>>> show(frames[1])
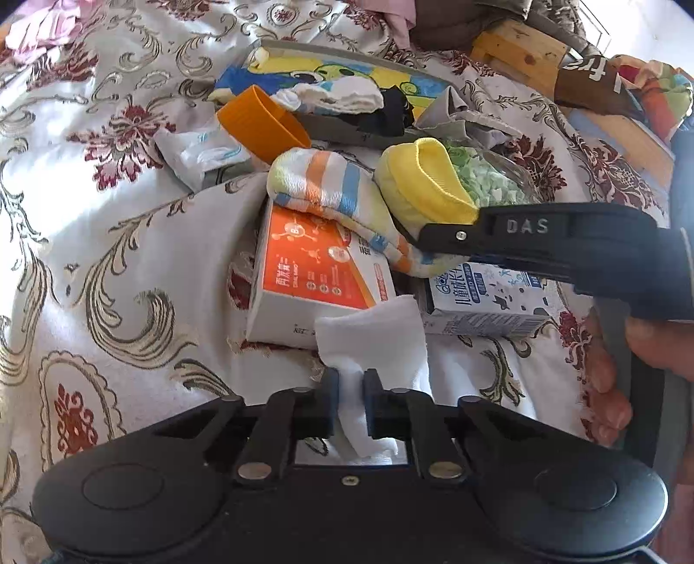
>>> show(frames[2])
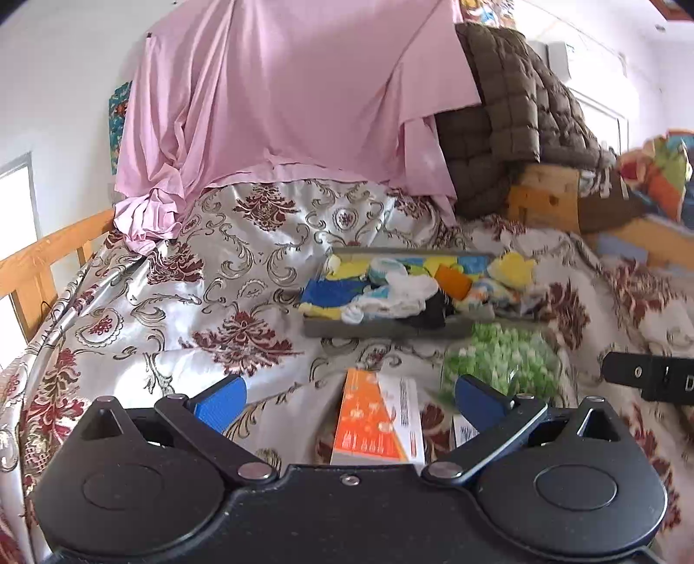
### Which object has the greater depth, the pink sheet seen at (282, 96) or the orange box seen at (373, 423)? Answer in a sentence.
Between the pink sheet seen at (282, 96) and the orange box seen at (373, 423), the greater distance from the camera belongs to the pink sheet.

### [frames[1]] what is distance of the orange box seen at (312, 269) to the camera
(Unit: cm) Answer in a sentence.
The orange box seen at (312, 269) lies at roughly 16.8 cm from the camera.

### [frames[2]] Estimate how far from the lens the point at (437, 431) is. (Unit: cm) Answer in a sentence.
The point at (437, 431) appears at a camera distance of 31.7 cm.

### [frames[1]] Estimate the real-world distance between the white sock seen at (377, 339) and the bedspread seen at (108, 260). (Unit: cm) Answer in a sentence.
The distance from the white sock seen at (377, 339) to the bedspread seen at (108, 260) is 17.2 cm.

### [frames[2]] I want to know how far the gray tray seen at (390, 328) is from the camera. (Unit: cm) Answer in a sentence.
In camera coordinates, the gray tray seen at (390, 328) has a depth of 45.7 cm.

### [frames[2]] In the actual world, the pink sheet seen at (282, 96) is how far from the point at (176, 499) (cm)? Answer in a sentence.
The real-world distance between the pink sheet seen at (282, 96) and the point at (176, 499) is approximately 117.6 cm.

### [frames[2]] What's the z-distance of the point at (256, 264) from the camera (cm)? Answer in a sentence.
The range from the camera to the point at (256, 264) is 62.6 cm.

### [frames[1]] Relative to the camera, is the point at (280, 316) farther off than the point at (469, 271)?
No.

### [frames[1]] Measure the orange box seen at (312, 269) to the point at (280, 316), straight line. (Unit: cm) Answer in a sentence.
The vector from the orange box seen at (312, 269) to the point at (280, 316) has a length of 3.0 cm.

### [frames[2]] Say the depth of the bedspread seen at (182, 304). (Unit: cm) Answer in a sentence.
Looking through the camera, the bedspread seen at (182, 304) is about 46.7 cm away.

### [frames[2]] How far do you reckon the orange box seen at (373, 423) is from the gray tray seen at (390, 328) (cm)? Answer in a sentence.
The distance separating the orange box seen at (373, 423) and the gray tray seen at (390, 328) is roughly 19.7 cm.

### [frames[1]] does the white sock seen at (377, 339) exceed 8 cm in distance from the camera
Yes.

